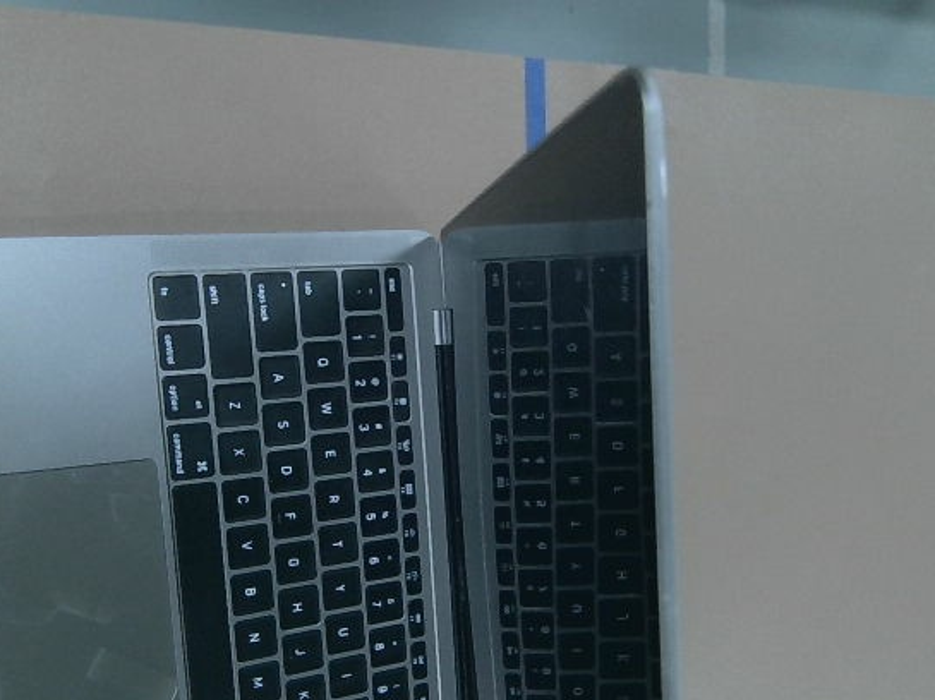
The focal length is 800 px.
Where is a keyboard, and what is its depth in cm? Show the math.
Pixel: (283, 364)
Edges: (177, 555), (418, 539)
Size in the image = sqrt((418 - 177)^2 + (555 - 539)^2) = 242 px
Real size ≈ 10.5 cm
Distance = focal length * real size / size in the image = 800 * 10.5 / 242 = 34.7 cm
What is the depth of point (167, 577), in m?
0.329
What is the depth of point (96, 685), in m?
0.323
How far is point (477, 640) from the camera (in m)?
0.374
